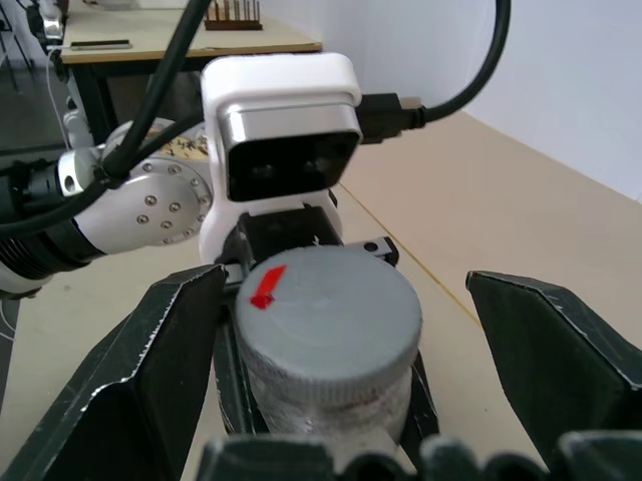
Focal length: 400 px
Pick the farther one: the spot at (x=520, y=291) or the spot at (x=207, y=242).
spot at (x=207, y=242)
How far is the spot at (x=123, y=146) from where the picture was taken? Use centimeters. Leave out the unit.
12.7
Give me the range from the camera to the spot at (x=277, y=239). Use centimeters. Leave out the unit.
14.4
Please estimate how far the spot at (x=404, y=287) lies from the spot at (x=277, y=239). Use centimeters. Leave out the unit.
5.5
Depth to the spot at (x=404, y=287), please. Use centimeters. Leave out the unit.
10.5
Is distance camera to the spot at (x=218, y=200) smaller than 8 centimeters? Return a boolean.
false
